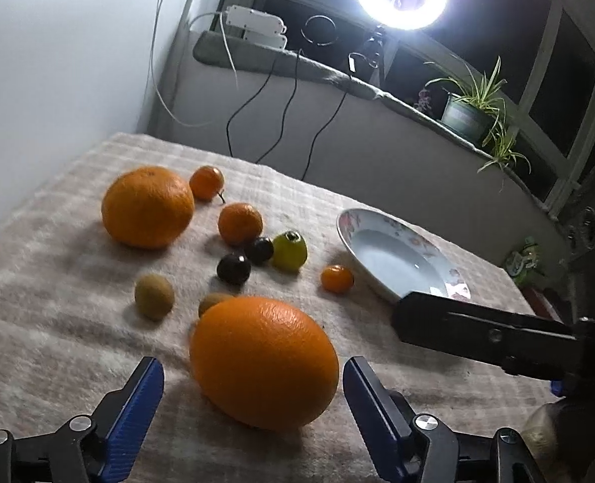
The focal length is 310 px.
### depth of the spot at (277, 205)
In cm, please. Digits only.
36.8

### depth of the spot at (265, 428)
In cm, please. Digits only.
12.4

### depth of the spot at (266, 248)
In cm, please. Digits only.
26.0

### depth of the spot at (310, 120)
In cm, please. Digits only.
66.6

### depth of the spot at (355, 91)
In cm, please. Digits only.
64.3

### depth of the spot at (421, 90)
In cm, please. Digits only.
129.7

### Find out if the spot at (465, 277) is farther than 18 cm from the camera
yep

### How much is the distance from the spot at (310, 120) to the spot at (265, 428) in cm? Digits only.
65.3

